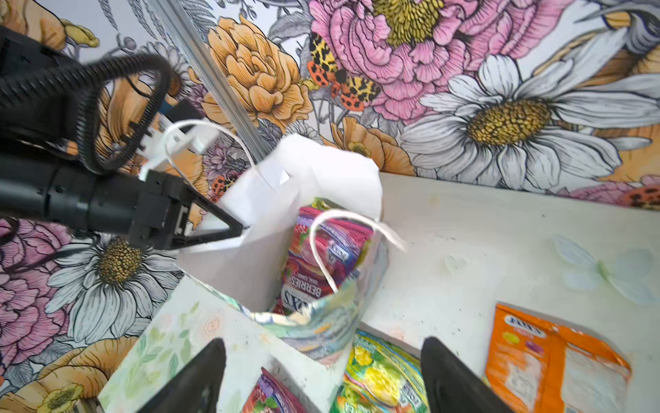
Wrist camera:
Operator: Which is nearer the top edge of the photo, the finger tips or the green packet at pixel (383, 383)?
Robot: the finger tips
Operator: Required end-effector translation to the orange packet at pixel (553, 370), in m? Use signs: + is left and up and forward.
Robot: [-0.275, -0.191, 0.111]
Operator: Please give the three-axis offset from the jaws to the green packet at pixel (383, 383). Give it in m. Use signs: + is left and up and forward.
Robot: [-0.081, -0.247, 0.127]
